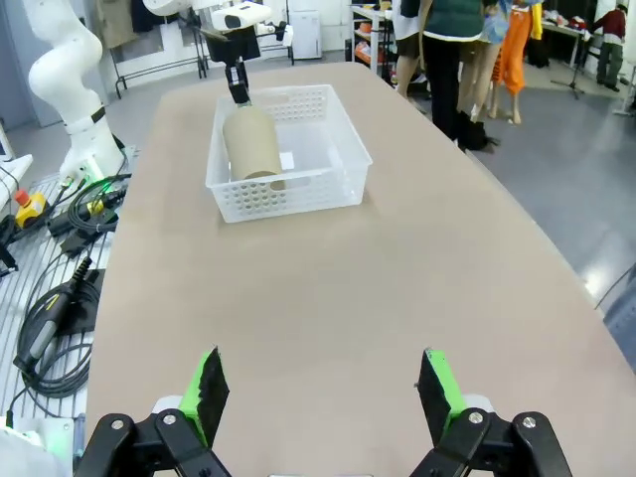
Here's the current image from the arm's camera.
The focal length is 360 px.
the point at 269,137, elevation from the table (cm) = 8
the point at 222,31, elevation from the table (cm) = 22
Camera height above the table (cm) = 32
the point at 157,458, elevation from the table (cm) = 21
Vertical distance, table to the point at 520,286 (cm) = 0
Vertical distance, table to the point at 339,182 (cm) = 5
